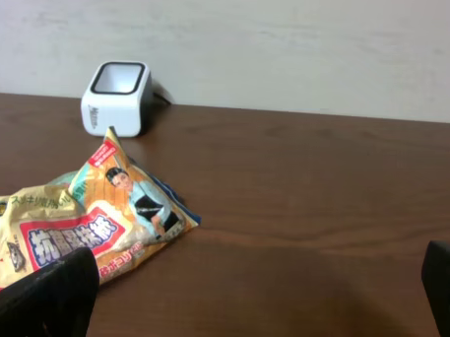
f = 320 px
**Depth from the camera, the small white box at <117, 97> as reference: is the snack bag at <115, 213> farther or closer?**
closer

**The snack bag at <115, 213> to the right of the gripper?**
no

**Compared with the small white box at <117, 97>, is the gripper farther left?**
no

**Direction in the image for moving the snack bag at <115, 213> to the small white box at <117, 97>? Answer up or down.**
up

